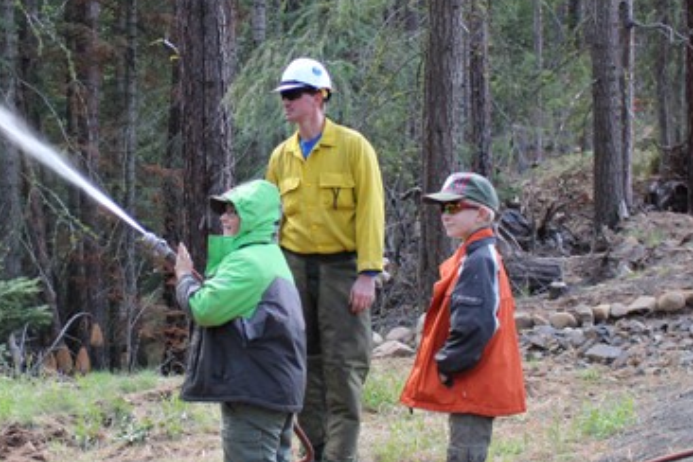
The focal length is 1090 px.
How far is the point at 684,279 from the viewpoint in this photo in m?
12.8

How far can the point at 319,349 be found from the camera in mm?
6387

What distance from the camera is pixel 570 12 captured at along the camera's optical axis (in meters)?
34.0

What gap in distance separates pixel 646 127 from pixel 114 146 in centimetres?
2239

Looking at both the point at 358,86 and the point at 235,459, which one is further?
the point at 358,86

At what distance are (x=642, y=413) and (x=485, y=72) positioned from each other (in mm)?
8460

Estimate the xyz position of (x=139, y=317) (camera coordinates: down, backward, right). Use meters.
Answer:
(1.46, -18.08, -3.49)

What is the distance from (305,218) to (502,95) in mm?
17825

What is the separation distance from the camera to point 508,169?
88.8 ft

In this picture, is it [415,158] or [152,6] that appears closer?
[415,158]

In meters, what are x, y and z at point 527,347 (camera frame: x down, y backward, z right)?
(1.12, -10.84, 1.71)

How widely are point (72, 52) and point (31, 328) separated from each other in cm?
488

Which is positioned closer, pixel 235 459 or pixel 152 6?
pixel 235 459

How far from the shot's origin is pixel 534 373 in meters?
10.00

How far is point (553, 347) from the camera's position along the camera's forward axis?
10.7m

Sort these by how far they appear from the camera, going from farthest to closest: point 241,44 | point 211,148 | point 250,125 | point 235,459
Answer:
1. point 241,44
2. point 250,125
3. point 211,148
4. point 235,459

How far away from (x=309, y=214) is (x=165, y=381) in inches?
150

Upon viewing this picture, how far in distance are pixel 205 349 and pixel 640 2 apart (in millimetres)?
22581

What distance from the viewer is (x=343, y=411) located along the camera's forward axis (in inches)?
251

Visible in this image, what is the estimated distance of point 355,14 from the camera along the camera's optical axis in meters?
10.4

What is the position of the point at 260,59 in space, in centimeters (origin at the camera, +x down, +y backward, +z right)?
(-188, -1186, -95)

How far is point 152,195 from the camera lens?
21.3 meters

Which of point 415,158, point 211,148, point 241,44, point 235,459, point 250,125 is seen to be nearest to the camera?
point 235,459
